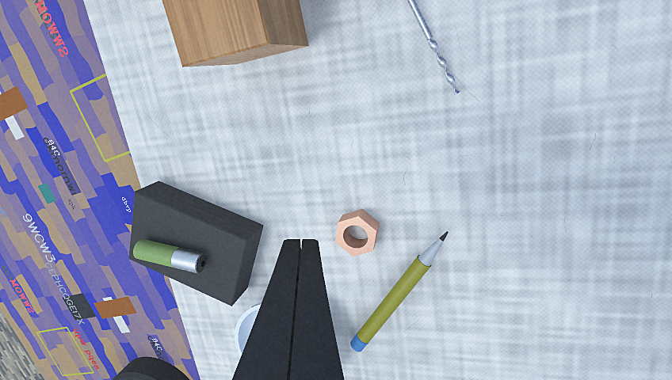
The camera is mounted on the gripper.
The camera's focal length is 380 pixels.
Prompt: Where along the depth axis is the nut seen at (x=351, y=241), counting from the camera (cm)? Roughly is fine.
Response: 26cm

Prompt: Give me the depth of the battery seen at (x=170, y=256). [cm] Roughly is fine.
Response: 26cm

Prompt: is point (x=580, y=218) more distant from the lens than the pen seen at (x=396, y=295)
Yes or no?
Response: No

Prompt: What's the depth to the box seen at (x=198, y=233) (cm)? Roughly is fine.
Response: 27cm

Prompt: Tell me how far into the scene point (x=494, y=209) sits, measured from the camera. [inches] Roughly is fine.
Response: 9in

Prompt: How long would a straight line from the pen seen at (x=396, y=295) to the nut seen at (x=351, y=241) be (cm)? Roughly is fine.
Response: 5cm

